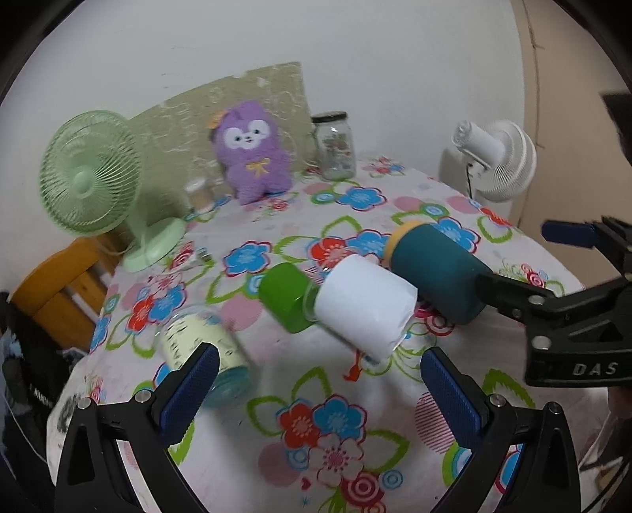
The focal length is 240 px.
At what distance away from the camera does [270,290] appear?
21.6 centimetres

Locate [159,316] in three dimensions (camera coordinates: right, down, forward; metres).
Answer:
(-0.219, 0.057, 0.281)

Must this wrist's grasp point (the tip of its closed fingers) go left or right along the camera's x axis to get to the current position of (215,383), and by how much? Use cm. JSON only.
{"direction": "left", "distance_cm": 7.4}

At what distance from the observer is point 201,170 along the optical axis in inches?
18.77

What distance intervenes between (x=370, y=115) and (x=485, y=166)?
15.20 inches

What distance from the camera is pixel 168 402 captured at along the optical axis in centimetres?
6.4

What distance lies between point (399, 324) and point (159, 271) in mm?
393

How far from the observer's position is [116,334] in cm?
26.8

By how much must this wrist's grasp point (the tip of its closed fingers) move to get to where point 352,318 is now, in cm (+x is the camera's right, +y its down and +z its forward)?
(2.5, -0.4, 4.3)

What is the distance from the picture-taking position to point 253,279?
11.77 inches

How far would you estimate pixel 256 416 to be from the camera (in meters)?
0.17

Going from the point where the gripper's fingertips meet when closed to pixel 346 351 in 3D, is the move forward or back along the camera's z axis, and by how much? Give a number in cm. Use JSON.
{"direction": "forward", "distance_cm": 7.7}

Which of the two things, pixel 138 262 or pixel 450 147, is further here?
pixel 450 147

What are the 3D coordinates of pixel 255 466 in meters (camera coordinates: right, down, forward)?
(-0.049, 0.149, 0.142)

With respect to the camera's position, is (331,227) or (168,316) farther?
(331,227)

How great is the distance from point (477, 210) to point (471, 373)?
0.931ft

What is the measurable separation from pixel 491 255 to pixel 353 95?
0.51m

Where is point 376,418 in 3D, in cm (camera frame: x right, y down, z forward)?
(4.4, 10.9, 15.9)

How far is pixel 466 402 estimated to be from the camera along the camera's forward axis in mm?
65

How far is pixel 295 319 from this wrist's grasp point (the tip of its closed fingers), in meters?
0.09

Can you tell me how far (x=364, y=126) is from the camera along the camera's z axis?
1.812 feet

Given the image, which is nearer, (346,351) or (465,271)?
(465,271)

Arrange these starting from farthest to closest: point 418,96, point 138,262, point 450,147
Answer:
point 450,147 > point 418,96 > point 138,262

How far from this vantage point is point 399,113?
1.812 feet

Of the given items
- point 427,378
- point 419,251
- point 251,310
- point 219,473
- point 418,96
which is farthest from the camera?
point 418,96

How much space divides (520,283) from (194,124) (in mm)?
591

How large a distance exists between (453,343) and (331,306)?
0.12 meters
